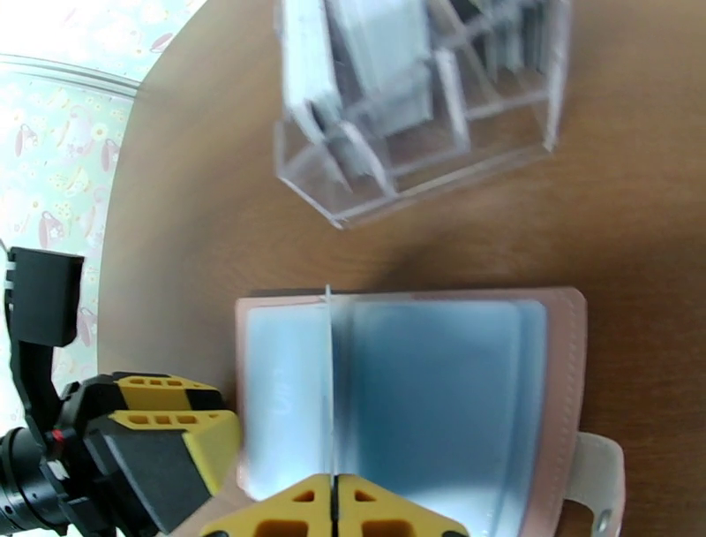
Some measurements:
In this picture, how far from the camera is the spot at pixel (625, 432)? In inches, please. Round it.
The spot at pixel (625, 432) sits 3 in from the camera.

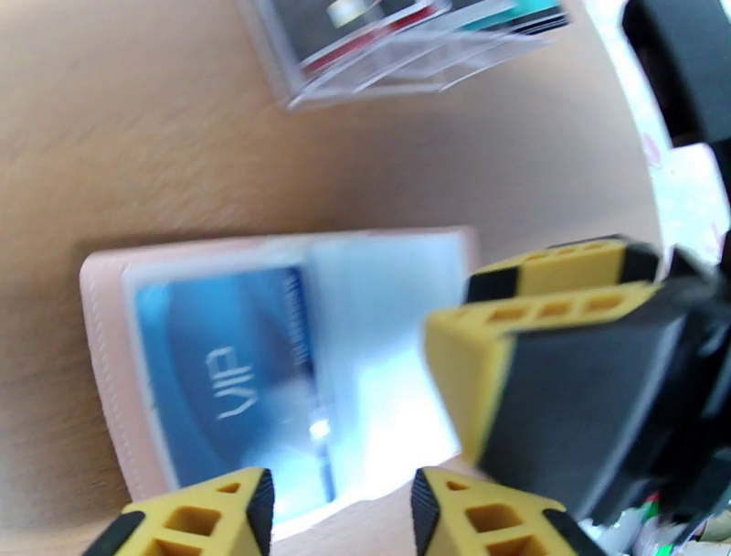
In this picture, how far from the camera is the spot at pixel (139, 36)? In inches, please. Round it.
The spot at pixel (139, 36) sits 4 in from the camera.

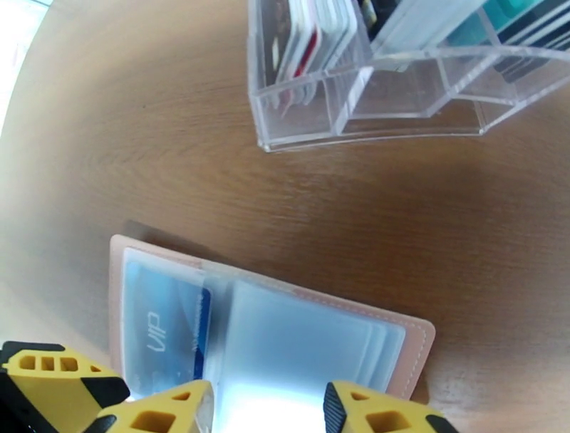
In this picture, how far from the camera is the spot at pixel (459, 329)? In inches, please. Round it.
The spot at pixel (459, 329) sits 4 in from the camera.

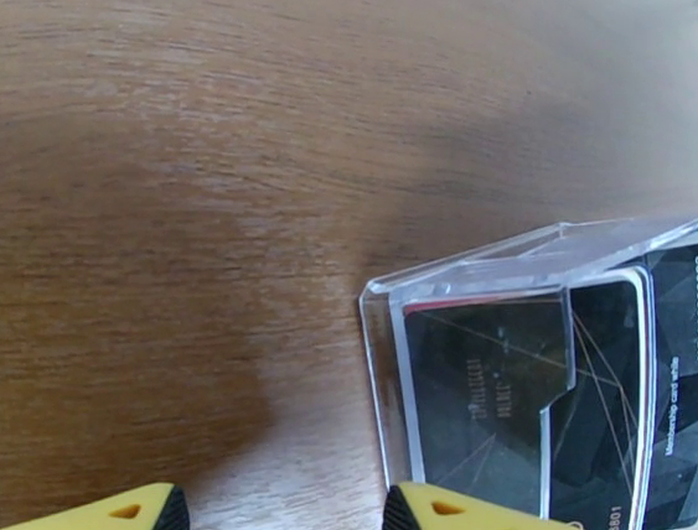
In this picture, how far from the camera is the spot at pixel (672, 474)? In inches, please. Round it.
The spot at pixel (672, 474) sits 4 in from the camera.

